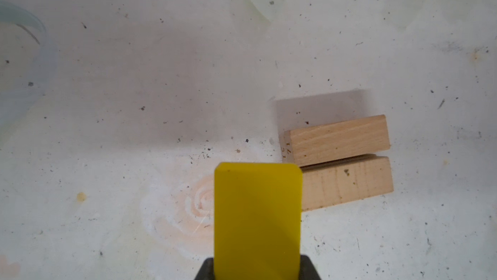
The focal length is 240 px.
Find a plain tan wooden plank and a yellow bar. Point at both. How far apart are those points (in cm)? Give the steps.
Plain tan wooden plank: pixel (359, 178), depth ≈ 17.1 cm
Yellow bar: pixel (257, 258), depth ≈ 8.2 cm
Gap in the image plane ≈ 7.4 cm
Depth gap = 17.1 − 8.2 = 8.9 cm
Distance = √(gap in the image plane² + depth gap²) = √(7.4² + 8.9²) = 11.6 cm
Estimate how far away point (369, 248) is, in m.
0.20
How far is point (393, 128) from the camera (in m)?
0.21
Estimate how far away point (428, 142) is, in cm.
21.7
